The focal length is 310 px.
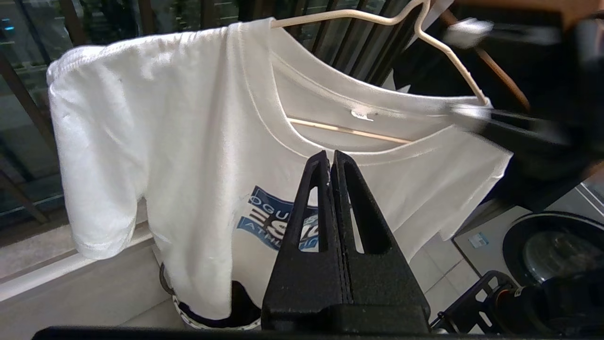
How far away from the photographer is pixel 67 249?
2.649ft

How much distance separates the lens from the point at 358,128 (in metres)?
0.32

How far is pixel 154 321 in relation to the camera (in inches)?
39.31

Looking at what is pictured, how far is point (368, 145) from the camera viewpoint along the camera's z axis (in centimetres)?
32.9

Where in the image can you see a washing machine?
(552, 250)
